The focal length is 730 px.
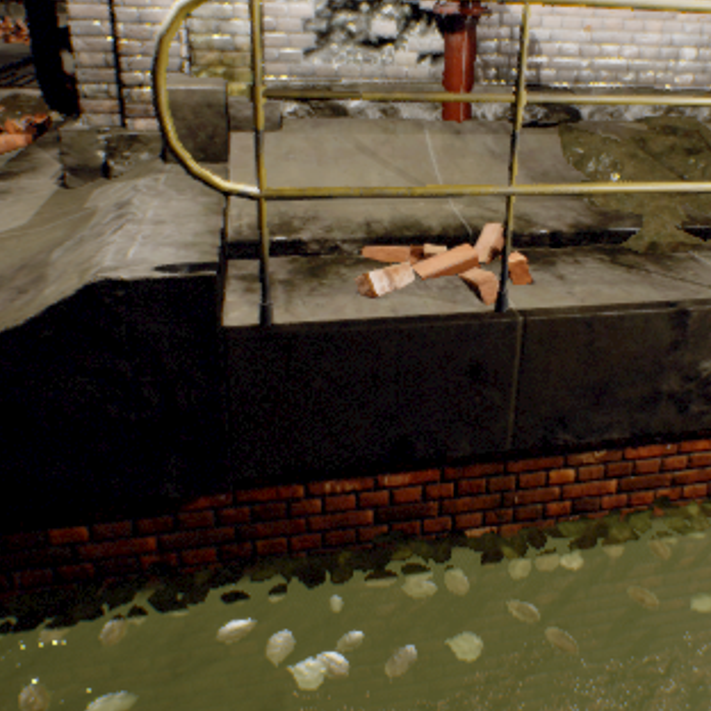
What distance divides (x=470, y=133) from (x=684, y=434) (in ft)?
7.77

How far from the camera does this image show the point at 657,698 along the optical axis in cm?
454

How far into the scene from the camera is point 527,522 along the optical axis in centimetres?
373

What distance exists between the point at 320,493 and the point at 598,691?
2295mm

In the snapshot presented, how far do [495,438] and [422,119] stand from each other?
2.46 metres

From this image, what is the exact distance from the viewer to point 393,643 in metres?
3.97

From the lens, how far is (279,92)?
2.61 metres

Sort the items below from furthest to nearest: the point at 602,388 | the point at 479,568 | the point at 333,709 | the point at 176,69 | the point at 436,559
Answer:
the point at 176,69 → the point at 333,709 → the point at 479,568 → the point at 436,559 → the point at 602,388

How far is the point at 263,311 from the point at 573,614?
8.15ft

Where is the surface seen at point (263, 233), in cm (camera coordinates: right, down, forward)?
(-34, -49, 285)

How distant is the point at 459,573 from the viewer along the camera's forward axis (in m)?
3.49

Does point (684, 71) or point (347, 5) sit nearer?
point (347, 5)

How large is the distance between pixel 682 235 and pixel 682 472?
1.32 meters

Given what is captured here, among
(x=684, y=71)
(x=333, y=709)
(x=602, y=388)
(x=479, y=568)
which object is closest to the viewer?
(x=602, y=388)

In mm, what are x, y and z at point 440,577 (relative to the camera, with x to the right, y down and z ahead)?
(460, 1095, 3814)

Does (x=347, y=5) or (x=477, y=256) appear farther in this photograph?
(x=347, y=5)

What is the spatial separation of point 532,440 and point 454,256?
3.15 ft

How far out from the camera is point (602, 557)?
3.92 metres

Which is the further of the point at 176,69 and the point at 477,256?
the point at 176,69

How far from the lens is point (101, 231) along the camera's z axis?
3.46 meters

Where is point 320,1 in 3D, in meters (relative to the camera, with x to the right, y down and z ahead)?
(-0.21, -2.27, 4.48)

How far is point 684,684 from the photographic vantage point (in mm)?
4523

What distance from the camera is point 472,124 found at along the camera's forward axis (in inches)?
187
